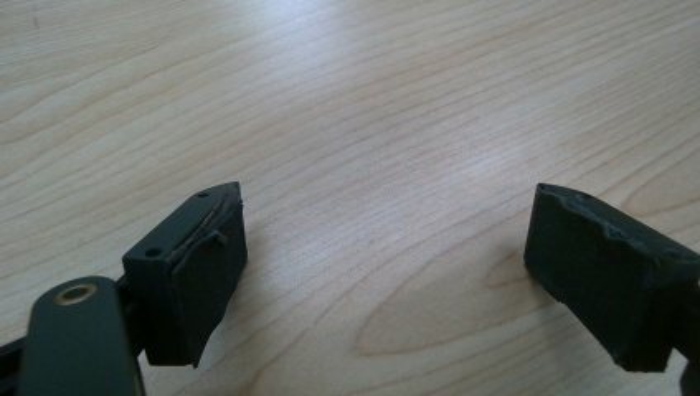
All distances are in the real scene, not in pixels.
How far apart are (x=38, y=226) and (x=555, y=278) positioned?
14.1 centimetres

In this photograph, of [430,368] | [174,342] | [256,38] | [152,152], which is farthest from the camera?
[256,38]

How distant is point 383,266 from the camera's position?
0.327 ft

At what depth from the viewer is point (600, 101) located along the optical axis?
0.125m

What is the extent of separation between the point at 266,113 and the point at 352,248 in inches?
2.25

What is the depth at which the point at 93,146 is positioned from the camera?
11.8 cm

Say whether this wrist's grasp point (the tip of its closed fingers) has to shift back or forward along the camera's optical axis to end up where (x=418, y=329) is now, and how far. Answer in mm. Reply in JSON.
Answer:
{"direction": "back", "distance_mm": 19}

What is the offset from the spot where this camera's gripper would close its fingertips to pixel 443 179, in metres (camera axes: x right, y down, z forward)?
(0.019, -0.008, 0.000)

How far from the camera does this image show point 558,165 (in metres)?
0.114

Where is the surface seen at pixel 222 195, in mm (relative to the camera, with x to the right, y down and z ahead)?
(-29, -1, 81)

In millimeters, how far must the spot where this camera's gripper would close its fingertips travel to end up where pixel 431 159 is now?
22

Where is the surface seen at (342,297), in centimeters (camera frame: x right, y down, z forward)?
(-0.2, 2.7, 9.6)

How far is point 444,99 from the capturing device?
126 mm

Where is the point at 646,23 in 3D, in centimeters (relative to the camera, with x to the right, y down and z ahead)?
(11.9, -7.0, 14.3)

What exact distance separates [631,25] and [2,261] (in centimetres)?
23.2

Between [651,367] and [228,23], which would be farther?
[228,23]

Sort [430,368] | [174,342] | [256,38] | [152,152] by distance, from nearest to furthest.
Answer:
[174,342] → [430,368] → [152,152] → [256,38]

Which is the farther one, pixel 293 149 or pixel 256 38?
pixel 256 38

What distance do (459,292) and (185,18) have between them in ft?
0.484

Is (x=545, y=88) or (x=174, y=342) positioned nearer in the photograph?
(x=174, y=342)

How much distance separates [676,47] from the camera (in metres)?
0.137

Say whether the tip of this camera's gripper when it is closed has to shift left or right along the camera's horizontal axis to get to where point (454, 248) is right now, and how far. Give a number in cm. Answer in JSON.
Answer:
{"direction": "right", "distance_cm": 2.0}

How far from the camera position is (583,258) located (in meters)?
0.072

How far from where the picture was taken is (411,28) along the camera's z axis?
0.142 meters

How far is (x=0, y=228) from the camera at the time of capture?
0.105 m

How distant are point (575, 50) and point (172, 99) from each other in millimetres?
151

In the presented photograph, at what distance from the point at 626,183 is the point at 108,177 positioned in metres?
0.163
